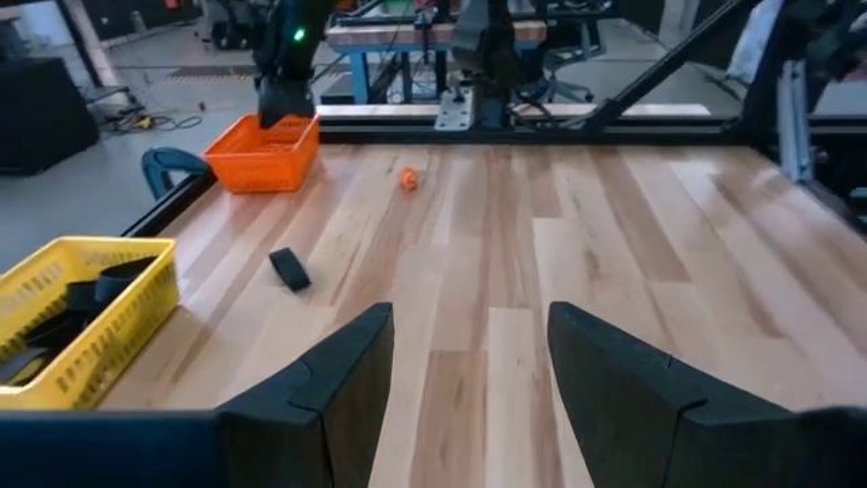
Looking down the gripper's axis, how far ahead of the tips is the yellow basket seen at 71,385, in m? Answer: Around 0.132 m.
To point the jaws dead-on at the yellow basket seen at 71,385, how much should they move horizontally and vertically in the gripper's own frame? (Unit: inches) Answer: Left: 9.6 in, then down: 4.8 in.
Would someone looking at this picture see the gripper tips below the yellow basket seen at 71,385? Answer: No.
